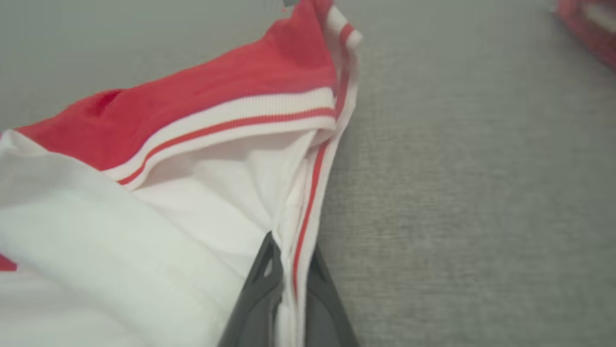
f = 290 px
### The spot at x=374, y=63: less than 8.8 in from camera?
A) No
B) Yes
B)

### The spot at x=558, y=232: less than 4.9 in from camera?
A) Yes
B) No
A)

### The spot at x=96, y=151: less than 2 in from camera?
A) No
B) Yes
A)

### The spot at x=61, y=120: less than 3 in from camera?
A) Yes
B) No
B)

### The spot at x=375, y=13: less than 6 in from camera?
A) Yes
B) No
B)

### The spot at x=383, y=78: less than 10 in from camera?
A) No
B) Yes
B)

